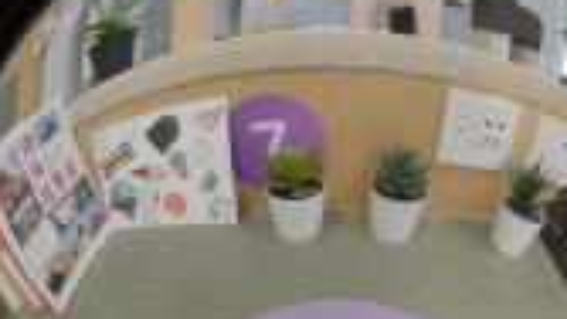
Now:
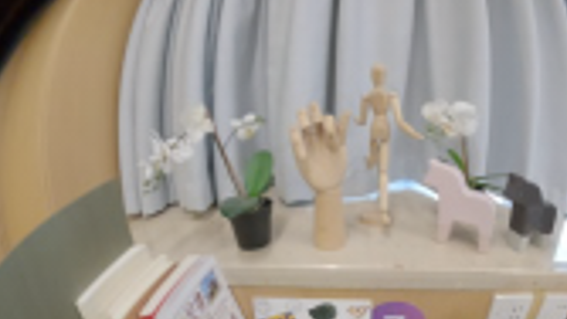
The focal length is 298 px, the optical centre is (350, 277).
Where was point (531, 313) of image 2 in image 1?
[519, 141]
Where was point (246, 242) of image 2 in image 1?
[101, 74]
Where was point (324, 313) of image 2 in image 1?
[164, 133]
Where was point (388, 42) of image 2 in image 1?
out of view
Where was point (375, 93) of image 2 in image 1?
out of view
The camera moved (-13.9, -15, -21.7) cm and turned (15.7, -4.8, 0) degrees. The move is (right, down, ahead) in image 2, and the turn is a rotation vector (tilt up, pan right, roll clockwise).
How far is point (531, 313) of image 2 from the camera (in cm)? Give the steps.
In image 1: (519, 141)
Lens distortion: too large to triangulate
Estimated depth ≈ 51.0 cm
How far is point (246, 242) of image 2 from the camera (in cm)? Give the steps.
In image 1: (101, 74)
Lens distortion: too large to triangulate
Estimated depth ≈ 51.8 cm
